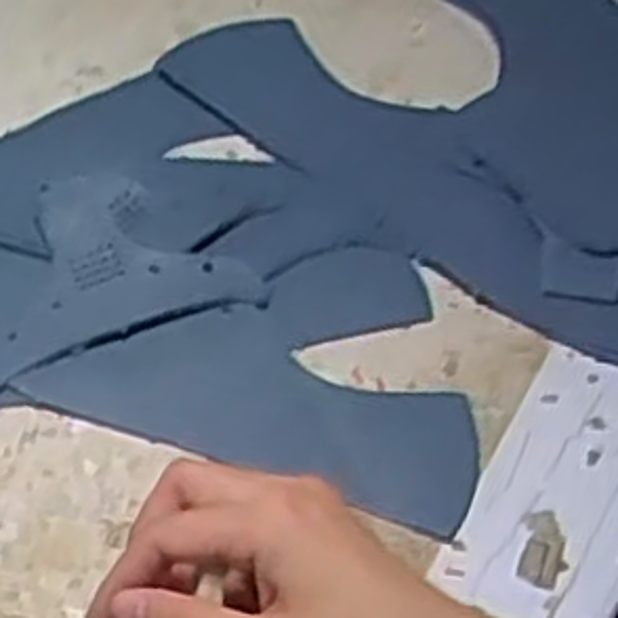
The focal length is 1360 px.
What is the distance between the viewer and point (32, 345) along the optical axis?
0.546 m

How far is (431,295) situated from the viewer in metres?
0.579

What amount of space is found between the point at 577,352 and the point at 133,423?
18.1cm

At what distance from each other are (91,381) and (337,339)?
10.1 cm

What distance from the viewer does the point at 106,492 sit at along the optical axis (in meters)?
0.511

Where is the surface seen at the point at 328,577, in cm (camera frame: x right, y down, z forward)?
(0.7, 8.4, 42.2)

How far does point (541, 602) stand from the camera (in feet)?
1.612

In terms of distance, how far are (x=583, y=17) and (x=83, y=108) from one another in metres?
0.236

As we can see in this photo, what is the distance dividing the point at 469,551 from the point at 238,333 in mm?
130

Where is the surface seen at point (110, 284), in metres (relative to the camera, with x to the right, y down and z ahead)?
(-0.082, -0.010, 0.561)

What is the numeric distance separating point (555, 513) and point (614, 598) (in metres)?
0.038

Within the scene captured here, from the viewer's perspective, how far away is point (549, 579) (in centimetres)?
49.9

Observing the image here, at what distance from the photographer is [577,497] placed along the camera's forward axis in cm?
51.8

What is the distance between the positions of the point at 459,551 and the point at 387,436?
0.187ft

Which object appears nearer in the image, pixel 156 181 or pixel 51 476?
pixel 51 476

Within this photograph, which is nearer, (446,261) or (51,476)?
(51,476)

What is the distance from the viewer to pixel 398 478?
52.2 cm

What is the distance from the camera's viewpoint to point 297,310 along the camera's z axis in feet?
1.849

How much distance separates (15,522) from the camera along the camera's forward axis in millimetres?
501

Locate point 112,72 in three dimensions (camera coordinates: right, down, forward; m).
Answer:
(-0.094, -0.112, 0.660)
